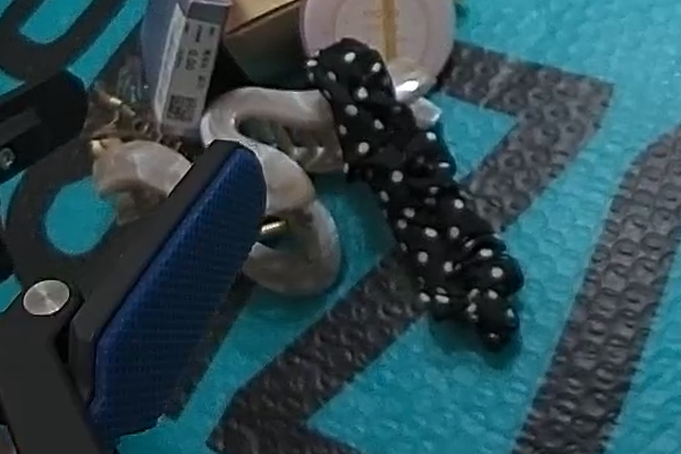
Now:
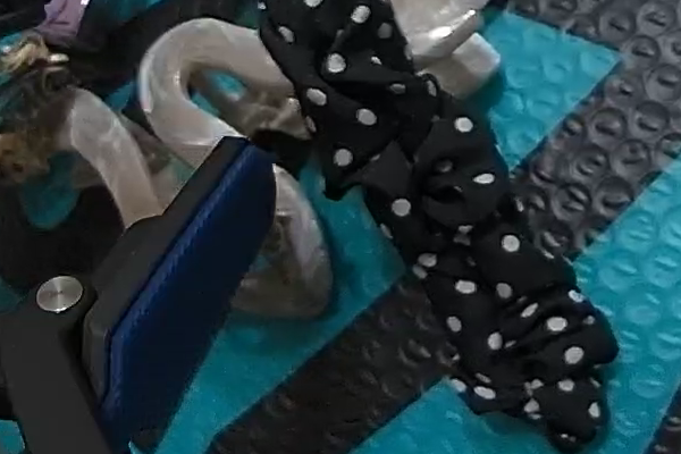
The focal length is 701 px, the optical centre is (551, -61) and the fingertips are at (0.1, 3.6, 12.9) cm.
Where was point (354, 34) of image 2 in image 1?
[372, 80]
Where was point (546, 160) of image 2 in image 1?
[473, 183]
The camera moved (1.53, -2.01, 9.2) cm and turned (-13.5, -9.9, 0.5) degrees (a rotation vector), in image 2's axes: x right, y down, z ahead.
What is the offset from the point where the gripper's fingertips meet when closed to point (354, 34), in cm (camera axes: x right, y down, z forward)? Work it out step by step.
Match in image 1: (372, 80)
Lens distortion: small
Without the rotation = (372, 80) rotated by (13.5, 9.9, -0.5) degrees = (500, -88)
Parallax in x = 500 − 354 = 146 px
Pixels from centre = 500 − 551 = -51 px
Depth = (focal length × move right − pixels from centre × move ahead) ÷ parallax = (701 × 1.53 − (-51) × 9.2) ÷ 146 = (1072.53 − (-469.2)) ÷ 146 = 1541.73 ÷ 146 = 10.6 cm
Right of the camera = (x − centre x) × depth ÷ focal length = (354 − 551) × 10.6 ÷ 701 = -3.0 cm
Down from the camera = (y − centre y) × depth ÷ focal length = (34 − (-61)) × 10.6 ÷ 701 = 1.4 cm
From the fingertips = (right, down, depth) − fingertips = (-3.0, 1.4, 10.6) − (0.1, 3.6, 12.9) = (-3.1, -2.2, -2.3) cm
Between the fingers? no
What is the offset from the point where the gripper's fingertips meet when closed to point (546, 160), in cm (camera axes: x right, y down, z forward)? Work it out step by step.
Match in image 1: (473, 183)
Lens distortion: small
Without the rotation = (473, 183) rotated by (13.5, 9.9, -0.5) degrees = (597, 8)
Parallax in y = 8 − 160 = -152 px
Pixels from centre = 8 − (-61) = 69 px
Depth = (focal length × move down − pixels from centre × move ahead) ÷ parallax = (701 × (-2.01) − 69 × 9.2) ÷ (-152) = (-1409.01 − 634.8) ÷ (-152) = -2043.81 ÷ (-152) = 13.4 cm
Right of the camera ≈ -0.1 cm
Down from the camera ≈ 4.4 cm
From the fingertips = (right, down, depth) − fingertips = (-0.1, 4.4, 13.4) − (0.1, 3.6, 12.9) = (-0.2, 0.8, 0.5) cm
Between the fingers? yes
